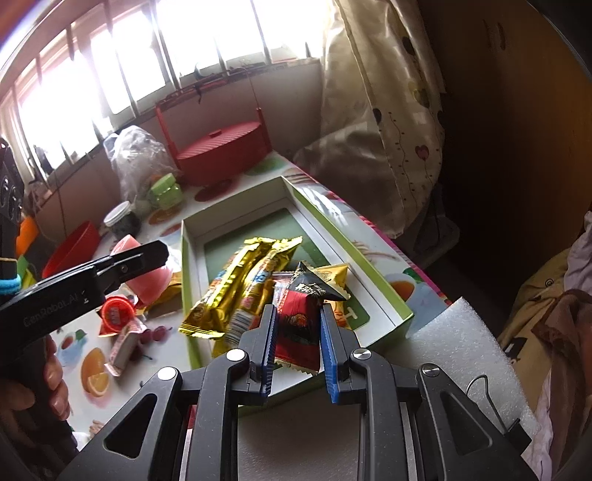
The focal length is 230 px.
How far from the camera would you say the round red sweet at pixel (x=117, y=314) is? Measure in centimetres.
about 19.3cm

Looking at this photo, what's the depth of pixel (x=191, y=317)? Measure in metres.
about 0.157m

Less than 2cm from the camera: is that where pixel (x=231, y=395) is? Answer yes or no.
no

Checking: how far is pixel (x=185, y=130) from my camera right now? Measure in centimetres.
about 51.6cm

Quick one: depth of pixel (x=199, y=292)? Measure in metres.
about 0.219m

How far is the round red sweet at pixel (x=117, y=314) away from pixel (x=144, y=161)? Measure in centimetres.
about 36.8cm

